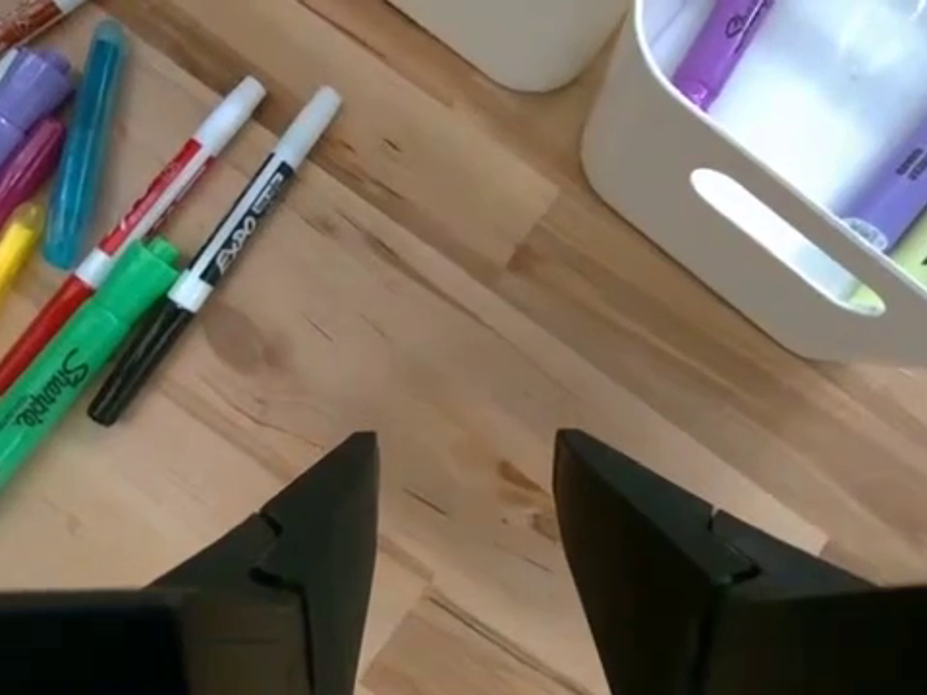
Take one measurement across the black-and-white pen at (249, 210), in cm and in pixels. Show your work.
Physical size ≈ 13.6 cm
Edge pixels: (93, 419), (336, 95)
Apparent size = √((336 − 93)² + (419 − 95)²) = 405 px
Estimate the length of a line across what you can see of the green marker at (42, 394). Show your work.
Physical size ≈ 1.7 cm
Edge pixels: (22, 377), (65, 414)
Apparent size = √((65 − 22)² + (414 − 377)²) = 57 px
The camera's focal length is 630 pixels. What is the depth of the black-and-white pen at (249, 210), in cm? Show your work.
Depth = focal length × physical size ÷ apparent size = 630 × 13.6 ÷ 405 = 21.2 cm
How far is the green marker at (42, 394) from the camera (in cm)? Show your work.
Depth = focal length × physical size ÷ apparent size = 630 × 1.7 ÷ 57 = 18.8 cm
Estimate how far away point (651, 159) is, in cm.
16.8
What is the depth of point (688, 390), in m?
0.21
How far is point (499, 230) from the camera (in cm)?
21.8
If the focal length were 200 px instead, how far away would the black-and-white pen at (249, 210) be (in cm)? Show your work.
Depth = focal length × physical size ÷ apparent size = 200 × 13.6 ÷ 405 = 6.7 cm
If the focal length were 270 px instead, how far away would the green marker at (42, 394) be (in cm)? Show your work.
Depth = focal length × physical size ÷ apparent size = 270 × 1.7 ÷ 57 = 8.1 cm
